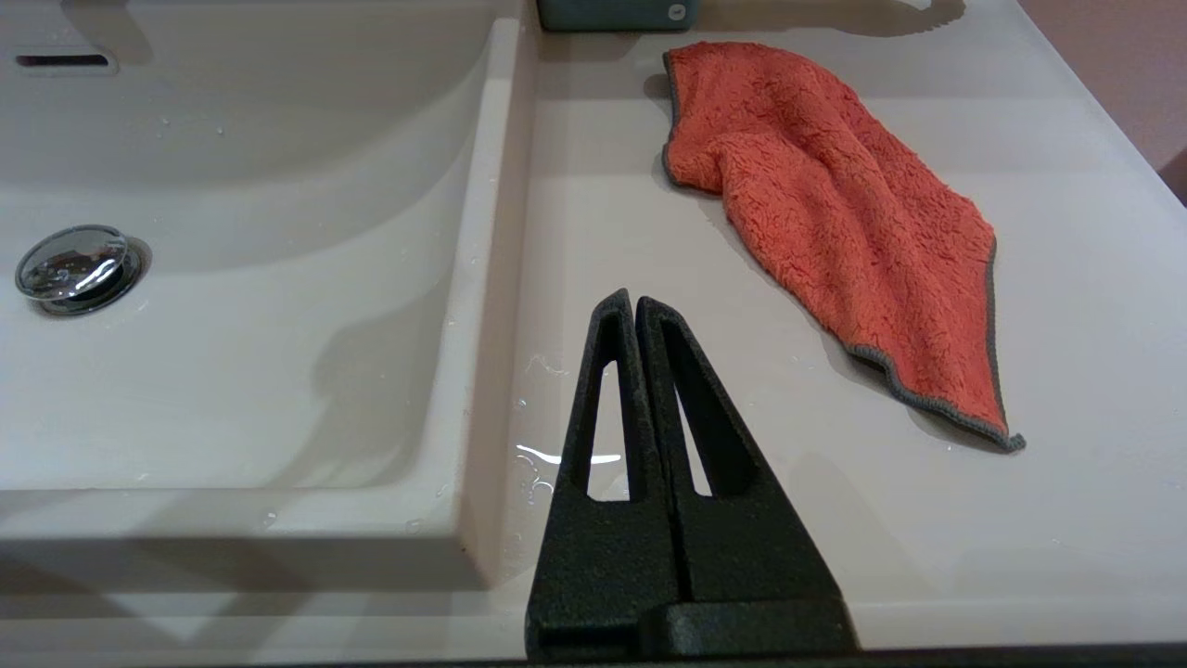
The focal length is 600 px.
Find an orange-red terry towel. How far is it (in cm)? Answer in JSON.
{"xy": [859, 230], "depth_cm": 30.0}
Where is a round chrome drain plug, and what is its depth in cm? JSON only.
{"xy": [80, 267], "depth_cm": 37.0}
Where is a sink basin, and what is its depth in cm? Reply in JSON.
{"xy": [248, 420], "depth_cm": 30.9}
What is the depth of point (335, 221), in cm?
38.2
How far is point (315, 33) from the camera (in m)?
0.355
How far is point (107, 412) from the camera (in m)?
0.324
